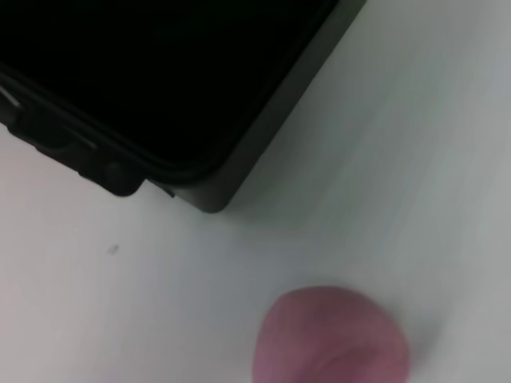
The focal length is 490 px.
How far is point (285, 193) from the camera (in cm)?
25.1
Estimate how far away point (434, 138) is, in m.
0.25
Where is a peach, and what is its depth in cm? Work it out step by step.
Location: (331, 339)
Edges: (259, 334), (403, 334)
Apparent span = 403 - 259 = 144 px
Real span ≈ 6.7 cm
Depth = focal length · real span / apparent span = 490 · 6.7 / 144 = 22.8 cm
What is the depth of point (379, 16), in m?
0.27
